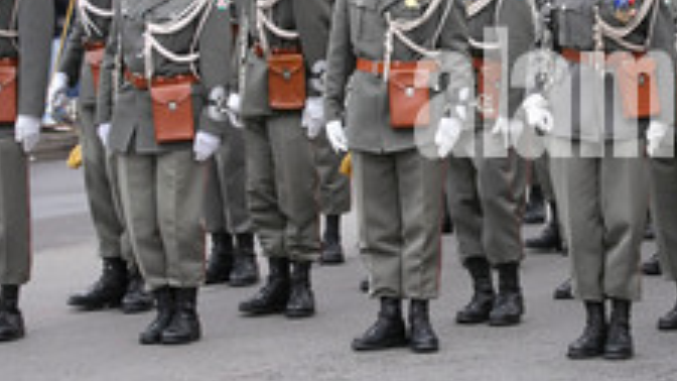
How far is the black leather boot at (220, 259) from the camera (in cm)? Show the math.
Edges: (224, 233), (217, 285)
Actual size ≈ 30.2 cm
Apparent size = √((224 − 217)² + (285 − 233)²) = 52 px
Focal length ≈ 2380 px
Distance from the camera = focal length × actual size / apparent size = 2380 × 30.2 / 52 = 1382.2 cm
